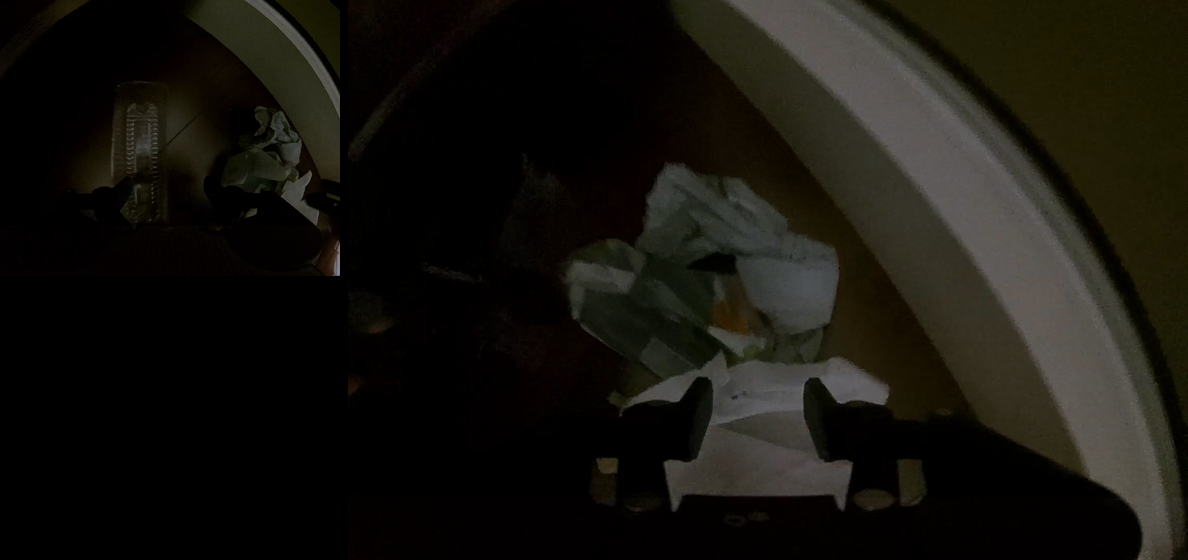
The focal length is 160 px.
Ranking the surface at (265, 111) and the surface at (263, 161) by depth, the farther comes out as the surface at (265, 111).
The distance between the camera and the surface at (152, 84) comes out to 198 mm.
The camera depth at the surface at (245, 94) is 212 mm.
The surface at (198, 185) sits 188 mm from the camera.
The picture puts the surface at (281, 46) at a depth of 136 mm.
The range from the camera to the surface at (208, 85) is 207 mm.
